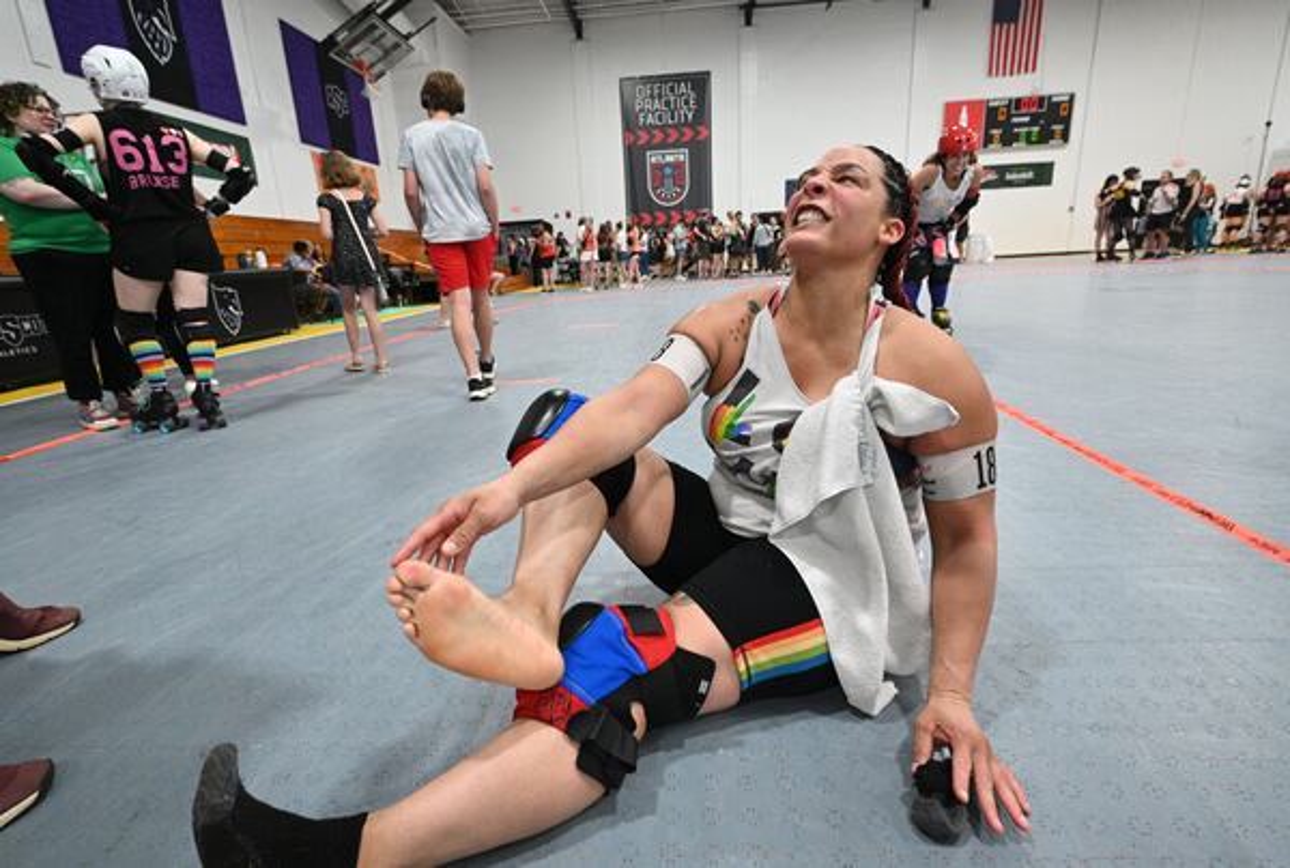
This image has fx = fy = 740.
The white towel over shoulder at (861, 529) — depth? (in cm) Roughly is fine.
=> That's 122cm.
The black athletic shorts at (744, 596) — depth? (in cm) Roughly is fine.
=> That's 125cm.
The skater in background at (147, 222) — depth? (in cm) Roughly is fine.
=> That's 305cm.
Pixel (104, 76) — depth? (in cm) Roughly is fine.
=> That's 281cm.
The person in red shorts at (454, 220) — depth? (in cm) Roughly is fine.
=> That's 370cm.
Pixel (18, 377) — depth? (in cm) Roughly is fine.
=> That's 479cm.
